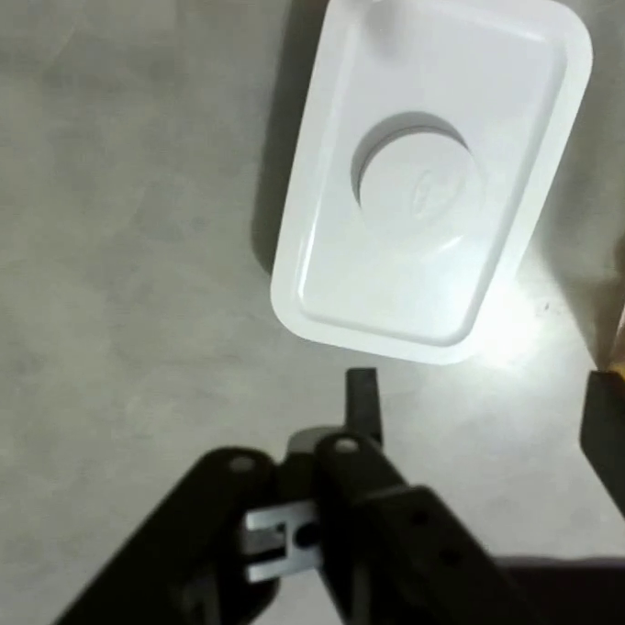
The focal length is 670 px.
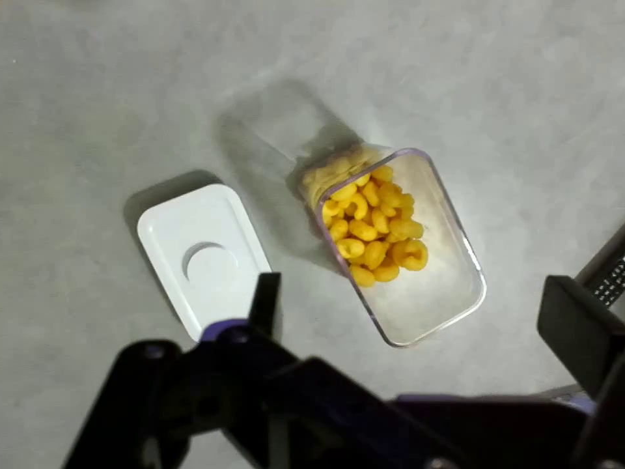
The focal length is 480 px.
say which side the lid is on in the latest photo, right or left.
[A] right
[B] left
B

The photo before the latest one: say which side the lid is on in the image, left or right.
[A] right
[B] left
A

